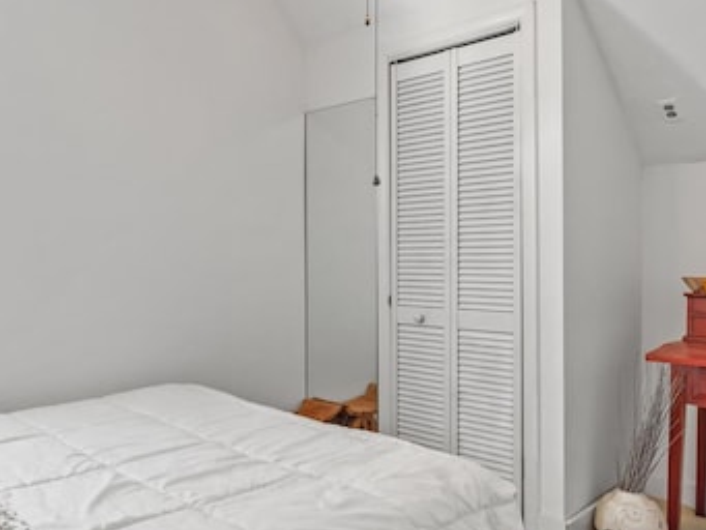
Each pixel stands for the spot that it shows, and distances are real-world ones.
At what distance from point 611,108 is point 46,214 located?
8.00ft

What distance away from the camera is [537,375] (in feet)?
9.58

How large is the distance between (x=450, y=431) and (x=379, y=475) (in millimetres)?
1511

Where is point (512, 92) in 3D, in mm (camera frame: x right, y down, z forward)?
(632, -713, 2969)

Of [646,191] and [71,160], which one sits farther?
[646,191]

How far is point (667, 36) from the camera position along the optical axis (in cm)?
291

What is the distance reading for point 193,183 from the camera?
10.2 ft

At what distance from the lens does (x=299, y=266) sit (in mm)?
3665

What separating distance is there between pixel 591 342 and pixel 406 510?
1.71 m

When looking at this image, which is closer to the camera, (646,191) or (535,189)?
(535,189)

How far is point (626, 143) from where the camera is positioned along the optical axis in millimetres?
3332

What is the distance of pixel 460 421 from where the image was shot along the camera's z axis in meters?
3.17

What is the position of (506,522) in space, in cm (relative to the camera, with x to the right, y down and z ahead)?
(38, 66, 186)

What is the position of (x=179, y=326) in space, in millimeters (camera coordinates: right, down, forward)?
(-802, 280, 3033)

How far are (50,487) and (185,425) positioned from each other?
2.11ft

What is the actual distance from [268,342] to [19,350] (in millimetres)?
1343

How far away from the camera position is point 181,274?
120 inches

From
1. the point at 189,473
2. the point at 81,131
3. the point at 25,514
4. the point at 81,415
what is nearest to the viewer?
the point at 25,514

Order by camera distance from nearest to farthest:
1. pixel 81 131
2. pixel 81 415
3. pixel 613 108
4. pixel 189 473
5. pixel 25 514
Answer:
pixel 25 514 → pixel 189 473 → pixel 81 415 → pixel 81 131 → pixel 613 108

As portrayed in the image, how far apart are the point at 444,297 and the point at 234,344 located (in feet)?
3.33

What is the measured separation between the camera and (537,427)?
9.67 ft

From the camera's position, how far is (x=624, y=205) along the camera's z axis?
3.33m

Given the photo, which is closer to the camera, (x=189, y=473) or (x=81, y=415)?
(x=189, y=473)
